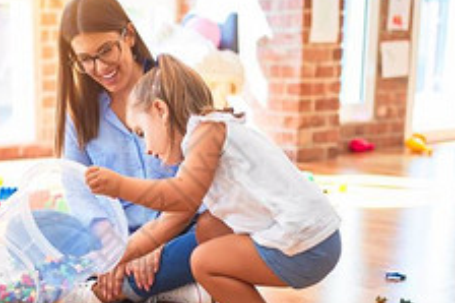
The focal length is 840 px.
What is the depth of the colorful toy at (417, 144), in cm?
408.6
